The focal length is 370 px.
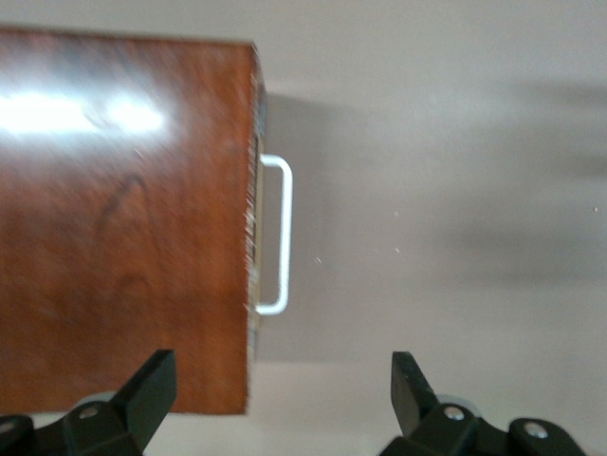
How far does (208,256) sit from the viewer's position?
1.076 feet

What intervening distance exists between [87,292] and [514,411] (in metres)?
0.669

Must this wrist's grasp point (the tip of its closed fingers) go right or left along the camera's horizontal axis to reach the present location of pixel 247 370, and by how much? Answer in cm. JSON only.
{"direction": "left", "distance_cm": 4.6}

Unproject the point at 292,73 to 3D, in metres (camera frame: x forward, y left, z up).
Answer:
(0.508, 0.019, 0.220)

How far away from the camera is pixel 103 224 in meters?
0.318

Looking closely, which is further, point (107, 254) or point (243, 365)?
point (243, 365)

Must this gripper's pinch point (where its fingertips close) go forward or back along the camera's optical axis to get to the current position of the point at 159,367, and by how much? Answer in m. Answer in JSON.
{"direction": "back", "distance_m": 0.029}

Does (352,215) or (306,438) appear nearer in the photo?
(352,215)

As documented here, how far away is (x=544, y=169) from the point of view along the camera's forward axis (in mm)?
552

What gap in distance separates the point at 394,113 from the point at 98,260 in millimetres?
419

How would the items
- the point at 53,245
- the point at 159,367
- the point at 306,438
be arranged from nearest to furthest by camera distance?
the point at 159,367 < the point at 53,245 < the point at 306,438

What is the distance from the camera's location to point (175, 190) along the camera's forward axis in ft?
1.039

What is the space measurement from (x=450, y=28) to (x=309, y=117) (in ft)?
0.760

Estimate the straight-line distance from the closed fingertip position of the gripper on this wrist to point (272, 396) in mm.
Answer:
472

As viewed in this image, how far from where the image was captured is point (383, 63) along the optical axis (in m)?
0.513

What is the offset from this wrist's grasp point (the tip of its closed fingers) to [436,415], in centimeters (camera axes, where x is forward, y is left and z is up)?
(-5.9, -4.8, 1.0)

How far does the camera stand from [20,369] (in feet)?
1.105

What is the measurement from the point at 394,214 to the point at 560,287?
30.1 centimetres

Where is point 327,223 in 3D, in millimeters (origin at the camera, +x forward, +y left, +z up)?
(547, -31, 12)

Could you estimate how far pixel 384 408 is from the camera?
60.3 centimetres

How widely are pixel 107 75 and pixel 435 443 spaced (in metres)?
0.337

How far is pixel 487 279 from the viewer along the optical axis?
0.575 metres

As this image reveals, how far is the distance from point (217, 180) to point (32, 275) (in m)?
0.185

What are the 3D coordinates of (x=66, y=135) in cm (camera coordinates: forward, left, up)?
(30.4, 20.0, 8.1)

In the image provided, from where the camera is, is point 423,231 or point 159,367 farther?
point 423,231

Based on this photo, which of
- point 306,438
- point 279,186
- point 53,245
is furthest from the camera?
point 306,438

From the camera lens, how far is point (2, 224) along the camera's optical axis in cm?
31.4
